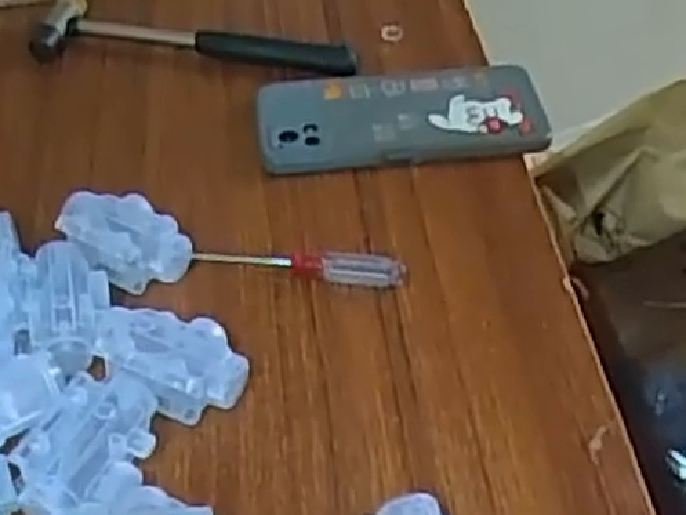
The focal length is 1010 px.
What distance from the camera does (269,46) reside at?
631 millimetres

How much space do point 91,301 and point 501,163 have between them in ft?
0.79

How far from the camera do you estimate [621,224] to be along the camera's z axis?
0.80 meters

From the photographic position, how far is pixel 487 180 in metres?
0.56

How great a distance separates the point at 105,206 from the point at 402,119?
0.18 m

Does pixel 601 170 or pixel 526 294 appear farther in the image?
pixel 601 170

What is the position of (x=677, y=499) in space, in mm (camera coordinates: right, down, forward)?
(362, 265, 1123)

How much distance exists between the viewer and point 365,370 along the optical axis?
1.533ft

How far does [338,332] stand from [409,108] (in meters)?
0.16

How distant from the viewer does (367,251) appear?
0.52 metres

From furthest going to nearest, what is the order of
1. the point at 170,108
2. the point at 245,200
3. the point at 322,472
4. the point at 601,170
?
the point at 601,170, the point at 170,108, the point at 245,200, the point at 322,472

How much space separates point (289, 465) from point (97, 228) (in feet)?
0.51

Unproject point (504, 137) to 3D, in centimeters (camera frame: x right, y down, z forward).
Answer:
(8.8, -6.6, 57.5)

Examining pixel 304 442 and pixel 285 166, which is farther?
pixel 285 166

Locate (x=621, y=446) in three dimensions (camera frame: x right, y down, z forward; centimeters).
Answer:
(11.7, 8.1, 43.6)

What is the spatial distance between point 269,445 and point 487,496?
0.10m

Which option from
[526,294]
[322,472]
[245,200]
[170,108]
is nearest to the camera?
[322,472]

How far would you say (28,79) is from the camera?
2.076 feet

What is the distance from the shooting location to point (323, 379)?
0.46m

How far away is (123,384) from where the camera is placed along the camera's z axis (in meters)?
0.43

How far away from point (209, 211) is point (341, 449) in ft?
0.57

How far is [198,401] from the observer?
0.44 m

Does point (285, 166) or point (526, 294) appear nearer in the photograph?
point (526, 294)
